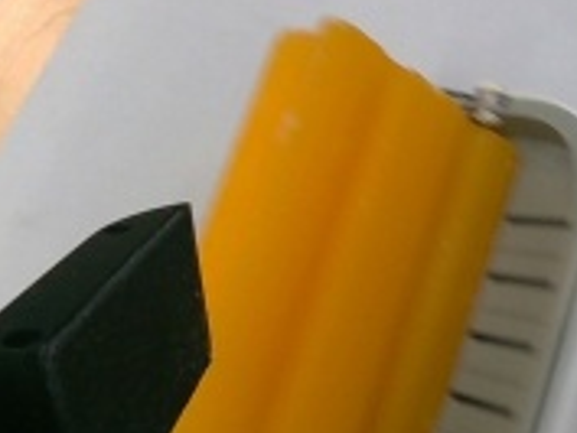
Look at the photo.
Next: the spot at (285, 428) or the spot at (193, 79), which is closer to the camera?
spot at (285, 428)
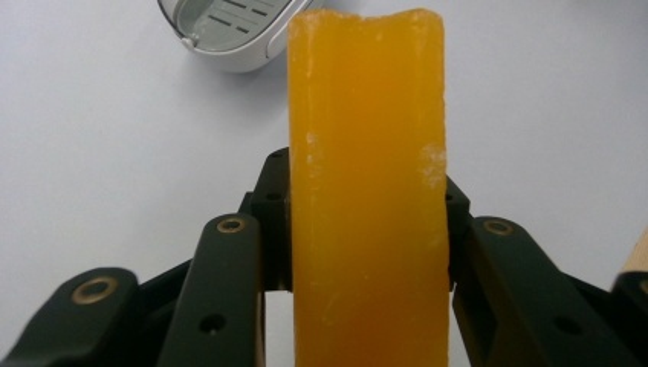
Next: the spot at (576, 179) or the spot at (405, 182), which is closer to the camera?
spot at (405, 182)
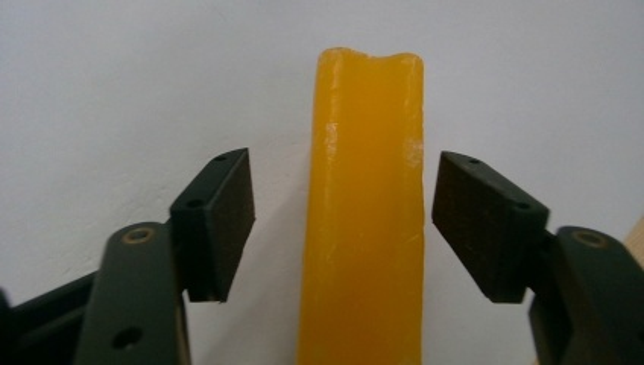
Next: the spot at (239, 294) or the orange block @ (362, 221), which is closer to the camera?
orange block @ (362, 221)
